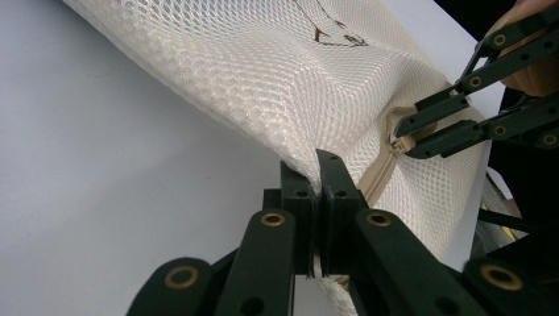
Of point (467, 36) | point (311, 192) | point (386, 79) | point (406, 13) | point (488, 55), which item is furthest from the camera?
point (467, 36)

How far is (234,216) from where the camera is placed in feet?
0.449

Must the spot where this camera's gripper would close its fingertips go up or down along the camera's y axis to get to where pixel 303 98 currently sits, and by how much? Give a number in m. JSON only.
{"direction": "up", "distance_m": 0.034}

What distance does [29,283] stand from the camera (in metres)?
0.094

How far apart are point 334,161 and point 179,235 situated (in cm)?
7.4

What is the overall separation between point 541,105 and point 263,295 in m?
0.170

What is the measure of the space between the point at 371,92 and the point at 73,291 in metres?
0.176

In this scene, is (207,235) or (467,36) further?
(467,36)

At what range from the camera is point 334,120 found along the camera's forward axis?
14.8 cm

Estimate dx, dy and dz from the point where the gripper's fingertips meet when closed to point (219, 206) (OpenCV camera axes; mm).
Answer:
(-38, 15, 23)

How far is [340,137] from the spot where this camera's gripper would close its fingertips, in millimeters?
45

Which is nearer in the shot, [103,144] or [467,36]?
[103,144]

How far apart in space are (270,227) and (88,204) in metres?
0.086

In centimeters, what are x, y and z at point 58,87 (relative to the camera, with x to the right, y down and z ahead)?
(-10.1, -3.2, 13.0)

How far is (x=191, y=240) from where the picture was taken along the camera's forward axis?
0.405 feet

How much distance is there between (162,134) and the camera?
141 mm

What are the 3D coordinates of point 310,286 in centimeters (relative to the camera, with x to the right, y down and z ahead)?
(1.5, 6.1, 13.6)

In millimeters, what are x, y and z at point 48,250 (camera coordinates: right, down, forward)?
(-82, 33, 100)

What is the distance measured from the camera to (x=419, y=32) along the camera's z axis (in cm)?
37.2

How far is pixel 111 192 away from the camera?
11.9 centimetres

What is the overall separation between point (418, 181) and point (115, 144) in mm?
166

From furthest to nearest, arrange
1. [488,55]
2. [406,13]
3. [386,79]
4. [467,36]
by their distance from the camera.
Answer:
[467,36]
[406,13]
[386,79]
[488,55]

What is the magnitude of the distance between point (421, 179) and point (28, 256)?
19.0cm

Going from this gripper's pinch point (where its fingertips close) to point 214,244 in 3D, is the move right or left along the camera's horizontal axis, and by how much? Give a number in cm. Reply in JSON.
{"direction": "left", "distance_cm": 3.9}

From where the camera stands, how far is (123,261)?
10.9 centimetres

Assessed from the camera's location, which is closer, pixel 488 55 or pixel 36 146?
pixel 36 146

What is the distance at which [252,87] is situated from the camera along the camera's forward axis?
0.098 metres
